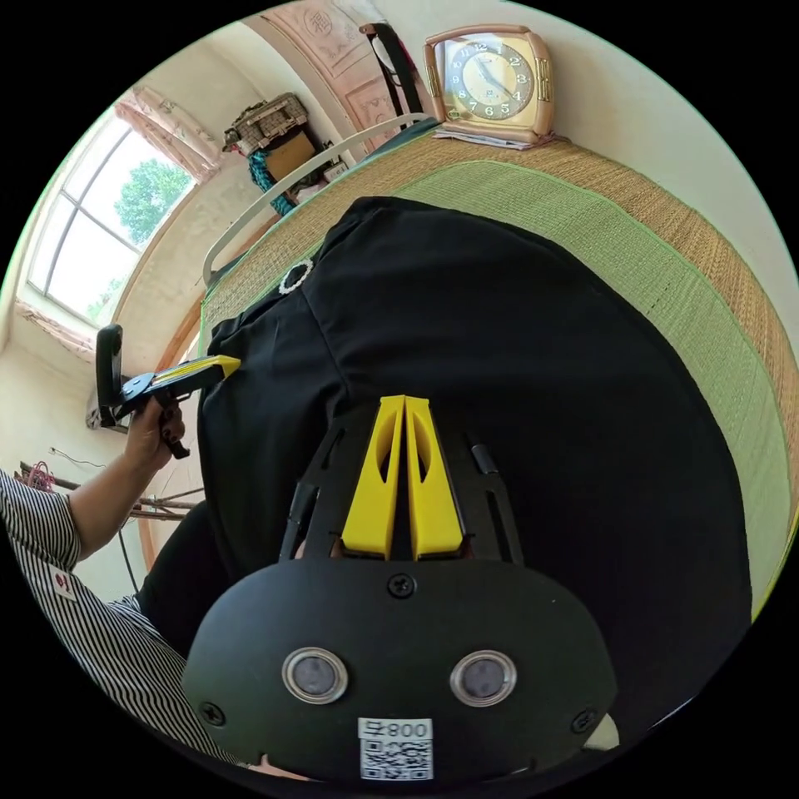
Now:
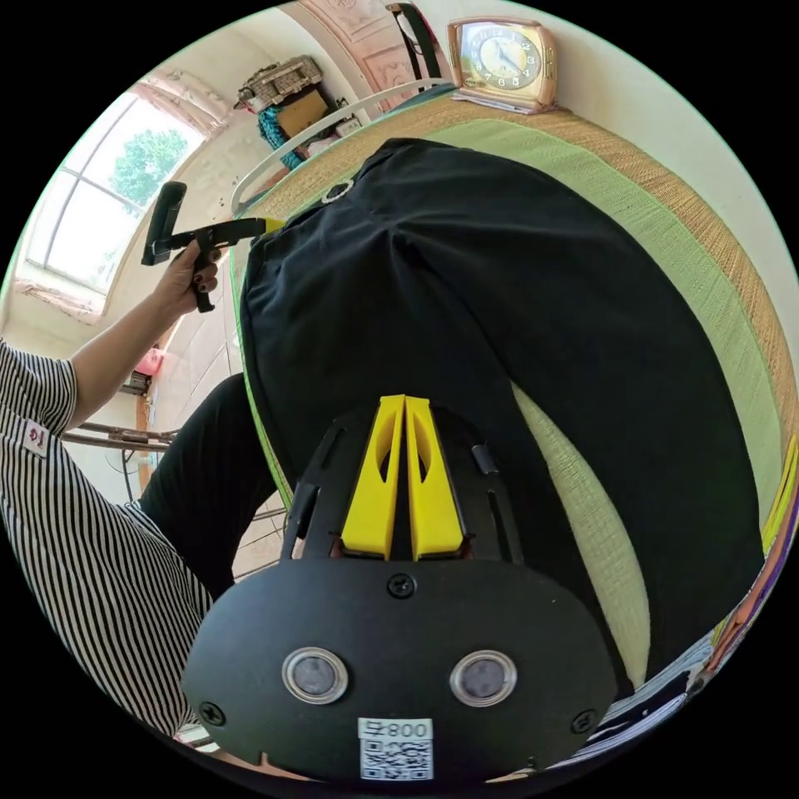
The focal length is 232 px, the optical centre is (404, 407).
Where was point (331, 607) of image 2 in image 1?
on the gripper
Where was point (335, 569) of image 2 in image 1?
on the gripper
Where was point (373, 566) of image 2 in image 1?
on the gripper
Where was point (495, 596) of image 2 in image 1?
on the gripper
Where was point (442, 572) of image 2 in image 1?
on the gripper
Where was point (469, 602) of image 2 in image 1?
on the gripper
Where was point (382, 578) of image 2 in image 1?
on the gripper
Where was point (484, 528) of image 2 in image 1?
on the gripper
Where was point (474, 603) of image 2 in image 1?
on the gripper
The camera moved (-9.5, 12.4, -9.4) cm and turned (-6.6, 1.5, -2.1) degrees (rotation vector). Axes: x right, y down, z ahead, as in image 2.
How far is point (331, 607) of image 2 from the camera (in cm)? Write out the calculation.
In image 1: it moves with the camera, so can't triangulate
Estimated depth ≈ 3.9 cm
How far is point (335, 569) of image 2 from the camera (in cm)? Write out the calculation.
In image 1: it moves with the camera, so can't triangulate
Estimated depth ≈ 4.6 cm
